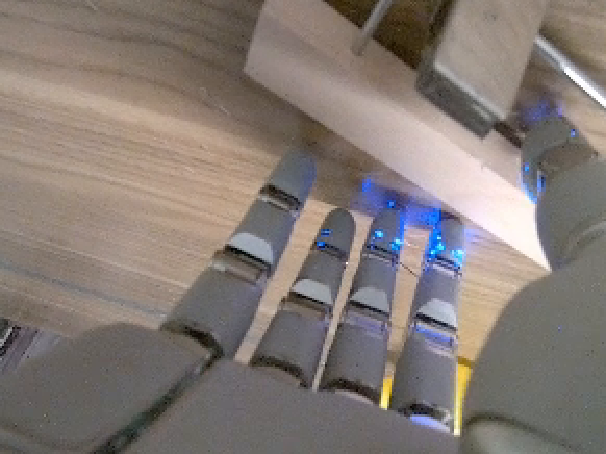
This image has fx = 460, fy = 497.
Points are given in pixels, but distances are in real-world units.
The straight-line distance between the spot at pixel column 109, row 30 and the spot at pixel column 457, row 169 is 12.6cm.
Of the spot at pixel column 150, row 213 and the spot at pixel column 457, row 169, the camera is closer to the spot at pixel column 457, row 169.
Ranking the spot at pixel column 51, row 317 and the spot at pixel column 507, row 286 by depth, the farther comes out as the spot at pixel column 51, row 317.
